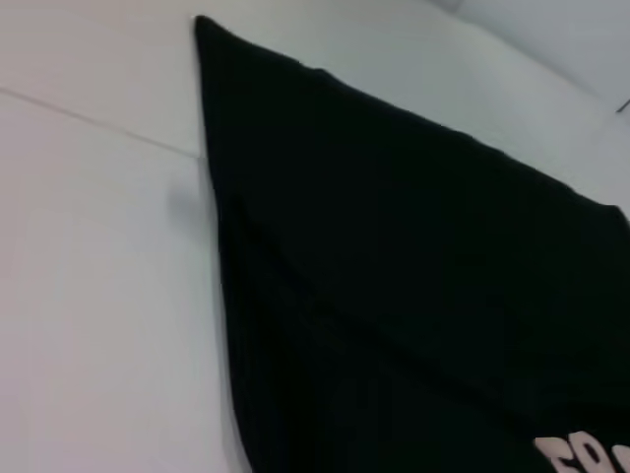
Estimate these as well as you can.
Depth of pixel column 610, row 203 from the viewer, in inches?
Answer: ~28.3 in
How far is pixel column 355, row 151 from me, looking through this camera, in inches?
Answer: ~17.4 in
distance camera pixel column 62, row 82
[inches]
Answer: ~12.6 in
